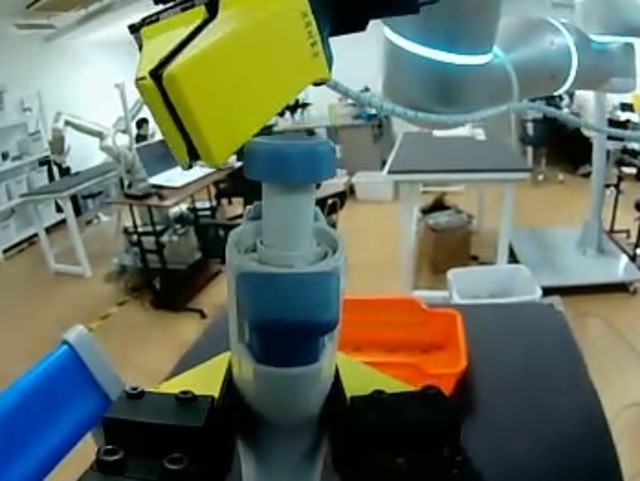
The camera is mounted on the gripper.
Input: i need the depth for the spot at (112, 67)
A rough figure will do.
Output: 5.06 m, roughly.
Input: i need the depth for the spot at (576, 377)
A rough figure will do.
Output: 0.49 m, roughly.
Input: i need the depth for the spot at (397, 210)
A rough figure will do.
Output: 3.55 m, roughly.
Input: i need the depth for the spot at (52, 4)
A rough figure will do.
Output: 2.74 m, roughly.
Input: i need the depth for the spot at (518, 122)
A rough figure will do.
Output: 4.28 m, roughly.
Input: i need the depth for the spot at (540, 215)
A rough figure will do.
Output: 2.99 m, roughly.
